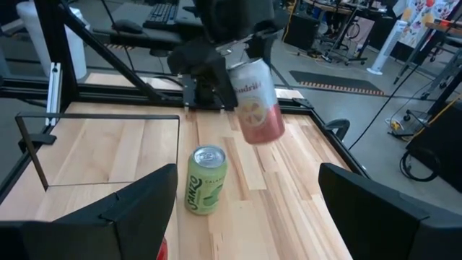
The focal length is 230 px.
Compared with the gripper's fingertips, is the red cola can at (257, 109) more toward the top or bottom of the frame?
top

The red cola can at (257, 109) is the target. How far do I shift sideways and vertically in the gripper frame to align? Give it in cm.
right by 2.8 cm, down by 3.0 cm

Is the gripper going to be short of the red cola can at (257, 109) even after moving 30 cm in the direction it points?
no

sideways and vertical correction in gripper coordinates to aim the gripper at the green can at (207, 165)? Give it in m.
left by 0.045 m, down by 0.119 m

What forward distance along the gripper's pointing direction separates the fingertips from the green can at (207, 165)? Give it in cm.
22.4 cm

